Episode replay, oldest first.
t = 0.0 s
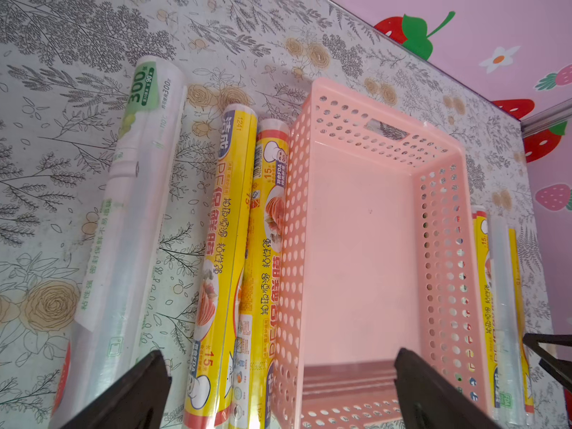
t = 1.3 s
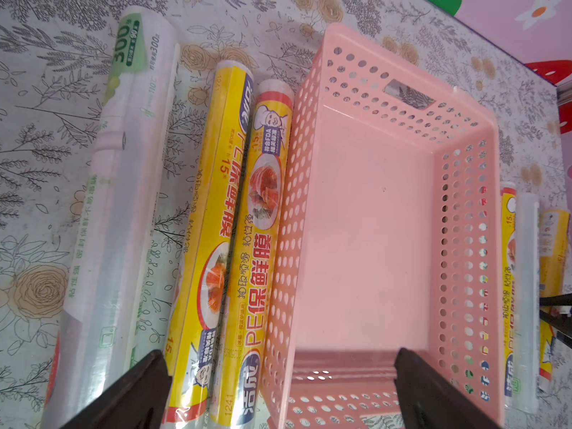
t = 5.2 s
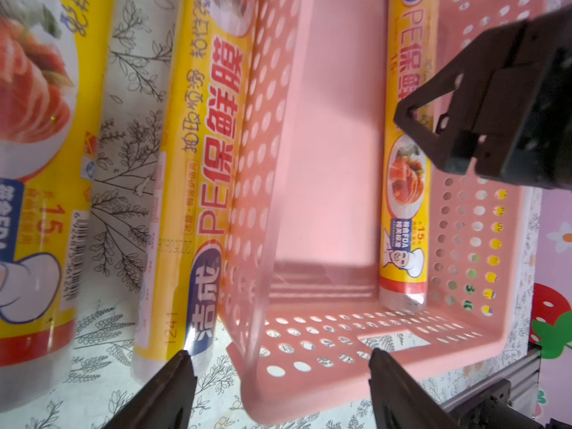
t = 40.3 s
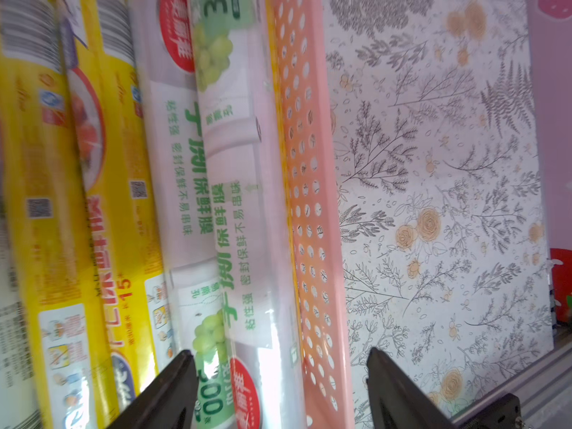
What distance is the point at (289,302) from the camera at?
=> 158 millimeters
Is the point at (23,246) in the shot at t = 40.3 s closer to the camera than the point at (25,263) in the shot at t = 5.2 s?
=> no
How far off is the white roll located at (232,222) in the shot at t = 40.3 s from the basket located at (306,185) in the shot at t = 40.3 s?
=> 64 millimeters
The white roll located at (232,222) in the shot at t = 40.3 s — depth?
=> 148 millimeters
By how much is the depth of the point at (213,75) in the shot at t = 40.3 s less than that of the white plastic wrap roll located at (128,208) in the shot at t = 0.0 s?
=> 49 millimeters
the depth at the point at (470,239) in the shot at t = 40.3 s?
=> 319 millimeters
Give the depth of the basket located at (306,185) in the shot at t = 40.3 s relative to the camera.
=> 180 millimeters
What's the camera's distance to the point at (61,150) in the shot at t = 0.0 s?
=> 224 millimeters
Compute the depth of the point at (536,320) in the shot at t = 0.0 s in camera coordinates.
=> 487 millimeters
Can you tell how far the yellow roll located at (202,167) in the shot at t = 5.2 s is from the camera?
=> 118 millimeters
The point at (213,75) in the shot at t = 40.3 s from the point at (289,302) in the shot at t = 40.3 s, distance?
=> 141 millimeters
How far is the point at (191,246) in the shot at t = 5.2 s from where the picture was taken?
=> 117 millimeters
